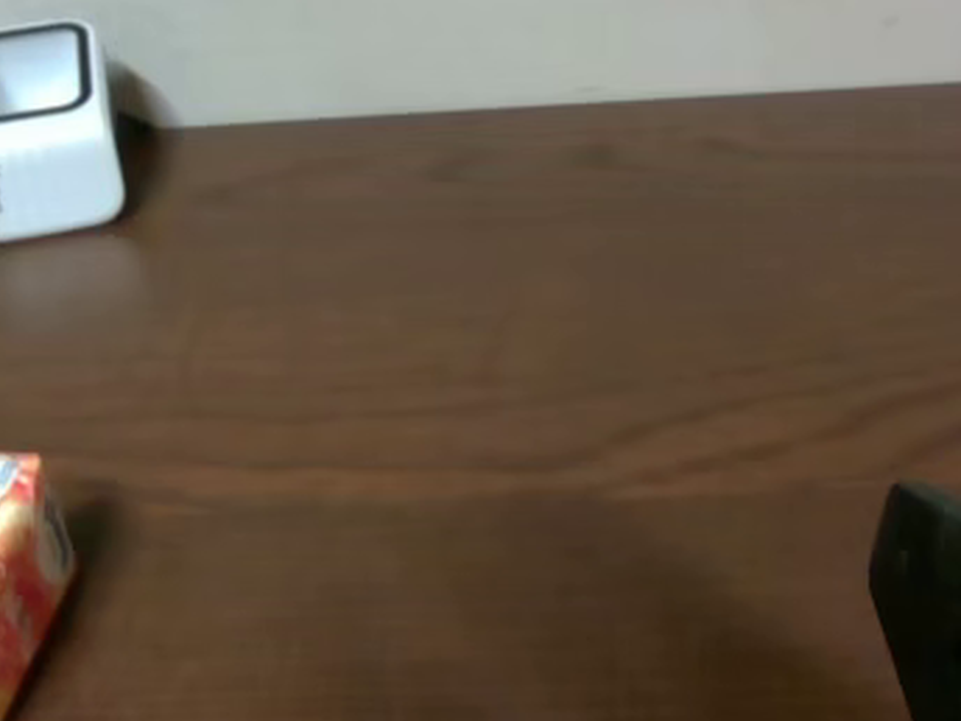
Say how far the tool tip is from the red packet. 20.2 centimeters.
